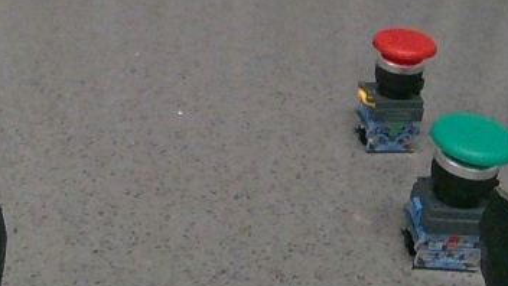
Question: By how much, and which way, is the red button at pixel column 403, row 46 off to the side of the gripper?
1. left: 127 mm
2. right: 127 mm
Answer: 2. right: 127 mm

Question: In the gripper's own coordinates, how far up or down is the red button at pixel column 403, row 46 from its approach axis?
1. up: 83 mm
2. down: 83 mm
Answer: 2. down: 83 mm

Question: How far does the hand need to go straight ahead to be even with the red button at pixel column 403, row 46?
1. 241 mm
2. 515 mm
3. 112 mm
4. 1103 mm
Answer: 1. 241 mm

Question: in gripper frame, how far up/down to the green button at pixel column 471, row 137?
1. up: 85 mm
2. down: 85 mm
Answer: 2. down: 85 mm

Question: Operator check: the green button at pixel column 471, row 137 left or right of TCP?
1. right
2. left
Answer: 1. right

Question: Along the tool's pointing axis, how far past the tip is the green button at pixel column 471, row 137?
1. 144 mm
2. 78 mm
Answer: 1. 144 mm

